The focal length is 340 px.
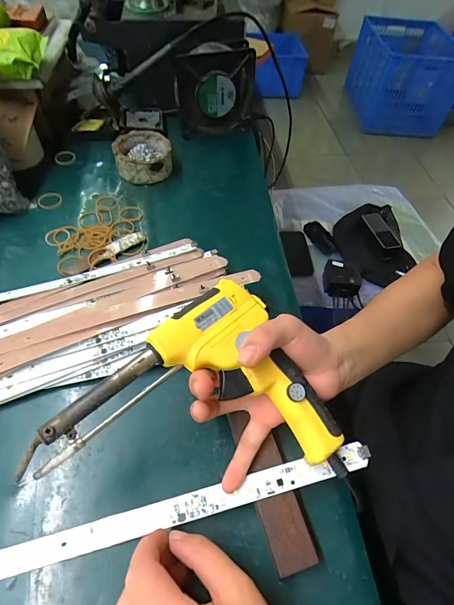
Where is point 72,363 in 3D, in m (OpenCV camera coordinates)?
(-0.141, 0.055, 0.309)

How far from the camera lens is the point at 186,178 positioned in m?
0.53

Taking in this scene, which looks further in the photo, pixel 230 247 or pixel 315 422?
pixel 230 247

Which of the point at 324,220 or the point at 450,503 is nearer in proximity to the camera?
the point at 450,503

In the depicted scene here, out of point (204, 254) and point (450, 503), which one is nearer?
point (450, 503)

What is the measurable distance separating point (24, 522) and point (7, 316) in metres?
0.19

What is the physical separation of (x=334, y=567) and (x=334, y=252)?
780mm

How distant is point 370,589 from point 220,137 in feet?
1.95

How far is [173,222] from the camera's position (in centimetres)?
44.9

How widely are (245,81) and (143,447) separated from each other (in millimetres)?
540

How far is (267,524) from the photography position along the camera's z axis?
0.24 meters

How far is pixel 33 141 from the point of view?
1.640ft

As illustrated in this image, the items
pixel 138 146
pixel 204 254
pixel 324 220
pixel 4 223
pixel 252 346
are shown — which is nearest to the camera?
pixel 252 346

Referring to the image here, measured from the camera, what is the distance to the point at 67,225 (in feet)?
1.44

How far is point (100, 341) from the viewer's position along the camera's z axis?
31.6 centimetres

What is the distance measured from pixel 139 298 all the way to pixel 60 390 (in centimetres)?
10.9

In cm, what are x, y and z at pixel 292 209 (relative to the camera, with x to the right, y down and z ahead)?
(20.0, -28.5, 103.5)

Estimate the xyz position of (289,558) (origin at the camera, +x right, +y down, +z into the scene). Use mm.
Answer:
(43, 174, 230)

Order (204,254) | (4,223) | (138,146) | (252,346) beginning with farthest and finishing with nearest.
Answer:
(138,146)
(4,223)
(204,254)
(252,346)

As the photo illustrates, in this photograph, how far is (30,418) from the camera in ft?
0.96

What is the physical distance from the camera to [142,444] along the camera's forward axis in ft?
0.94

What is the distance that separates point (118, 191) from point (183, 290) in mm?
237

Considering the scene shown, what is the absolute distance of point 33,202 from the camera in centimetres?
46.3
